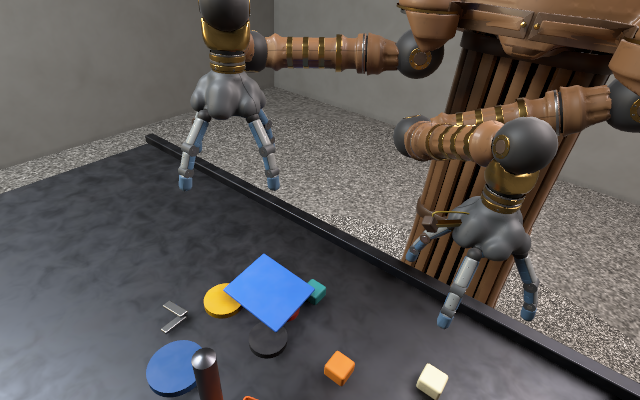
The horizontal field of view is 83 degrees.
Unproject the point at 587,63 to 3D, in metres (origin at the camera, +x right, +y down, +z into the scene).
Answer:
(0.614, -0.313, 0.828)

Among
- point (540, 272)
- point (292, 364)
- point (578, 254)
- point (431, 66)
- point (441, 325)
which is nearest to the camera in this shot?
point (441, 325)

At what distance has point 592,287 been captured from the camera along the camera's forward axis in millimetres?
2235

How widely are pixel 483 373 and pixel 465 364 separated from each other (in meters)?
0.039

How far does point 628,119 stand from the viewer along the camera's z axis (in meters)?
0.705

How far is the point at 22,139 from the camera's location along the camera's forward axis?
288.5cm

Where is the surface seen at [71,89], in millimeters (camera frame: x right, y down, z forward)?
(-2082, -926, 3026)

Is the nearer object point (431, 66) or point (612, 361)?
point (431, 66)

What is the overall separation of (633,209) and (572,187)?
459mm

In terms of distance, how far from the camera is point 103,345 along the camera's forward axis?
796 millimetres

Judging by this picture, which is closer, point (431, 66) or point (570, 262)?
point (431, 66)

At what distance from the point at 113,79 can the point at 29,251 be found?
2.776 meters

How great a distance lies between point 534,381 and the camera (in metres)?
0.797

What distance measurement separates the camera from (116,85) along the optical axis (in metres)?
3.305

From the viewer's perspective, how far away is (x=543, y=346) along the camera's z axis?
2.727 ft

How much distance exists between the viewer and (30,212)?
1147 millimetres

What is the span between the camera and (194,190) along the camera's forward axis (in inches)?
51.61

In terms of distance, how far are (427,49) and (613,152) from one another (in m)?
3.072

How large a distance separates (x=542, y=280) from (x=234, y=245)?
6.731ft

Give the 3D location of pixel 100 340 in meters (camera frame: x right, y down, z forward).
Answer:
(-0.490, 0.313, 0.806)

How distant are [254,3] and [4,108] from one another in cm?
270.2

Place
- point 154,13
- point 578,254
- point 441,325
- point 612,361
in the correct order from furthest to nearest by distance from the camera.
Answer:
point 154,13
point 578,254
point 612,361
point 441,325

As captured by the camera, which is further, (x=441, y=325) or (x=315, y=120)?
(x=315, y=120)
